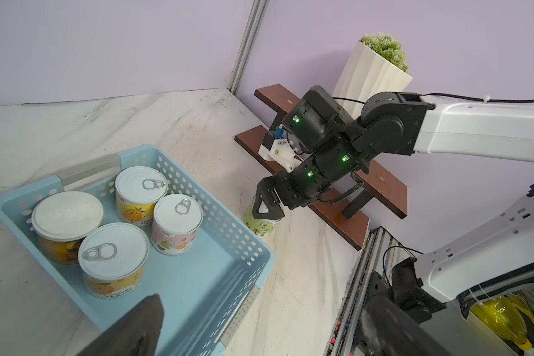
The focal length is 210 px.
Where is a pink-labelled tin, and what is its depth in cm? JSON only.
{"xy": [178, 212], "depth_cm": 35.0}
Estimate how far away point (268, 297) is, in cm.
39.5
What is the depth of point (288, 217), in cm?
55.3
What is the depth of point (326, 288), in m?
0.47
